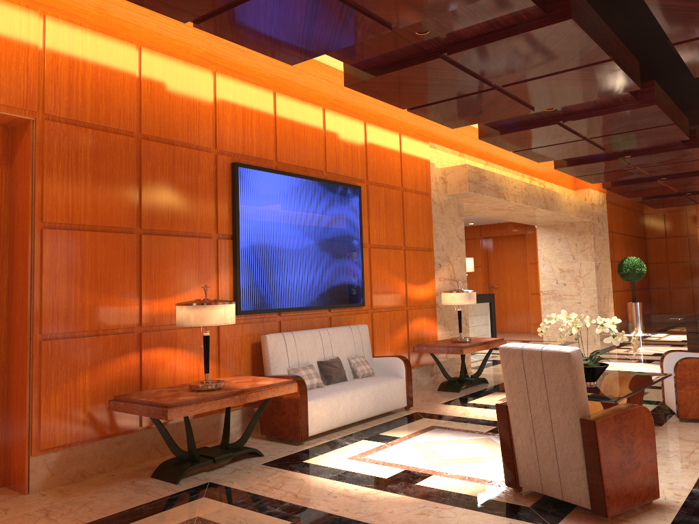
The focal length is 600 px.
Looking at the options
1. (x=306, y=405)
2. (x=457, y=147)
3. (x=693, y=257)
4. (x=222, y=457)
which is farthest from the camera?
(x=693, y=257)

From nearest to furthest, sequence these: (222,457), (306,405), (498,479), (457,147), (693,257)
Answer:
(498,479) → (222,457) → (306,405) → (457,147) → (693,257)

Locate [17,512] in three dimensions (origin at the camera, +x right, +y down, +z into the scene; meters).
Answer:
(-2.09, 1.73, 3.81)

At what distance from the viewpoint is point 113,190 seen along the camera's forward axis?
189 inches

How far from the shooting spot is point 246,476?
441 centimetres

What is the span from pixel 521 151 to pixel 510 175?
242cm

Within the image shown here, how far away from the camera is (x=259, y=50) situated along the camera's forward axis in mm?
4892

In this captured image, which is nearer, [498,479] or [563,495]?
[563,495]

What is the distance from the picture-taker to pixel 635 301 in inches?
605

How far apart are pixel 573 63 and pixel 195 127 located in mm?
3442

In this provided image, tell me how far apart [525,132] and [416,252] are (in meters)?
2.12

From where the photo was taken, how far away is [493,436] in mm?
5357

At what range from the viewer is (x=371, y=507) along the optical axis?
145 inches

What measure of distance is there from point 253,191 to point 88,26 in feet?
6.62

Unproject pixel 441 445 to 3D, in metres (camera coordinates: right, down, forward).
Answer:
(0.77, 1.75, 5.11)

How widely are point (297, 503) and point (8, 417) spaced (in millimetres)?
2239

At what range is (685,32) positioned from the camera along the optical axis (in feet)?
15.7

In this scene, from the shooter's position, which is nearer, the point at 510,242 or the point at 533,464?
the point at 533,464

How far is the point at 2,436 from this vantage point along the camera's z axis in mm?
4366

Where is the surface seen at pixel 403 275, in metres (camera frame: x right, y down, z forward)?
(0.71, 0.51, 8.01)

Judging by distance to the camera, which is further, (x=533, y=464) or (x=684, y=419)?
(x=684, y=419)

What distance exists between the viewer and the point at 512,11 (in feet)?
14.9

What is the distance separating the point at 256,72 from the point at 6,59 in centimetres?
248
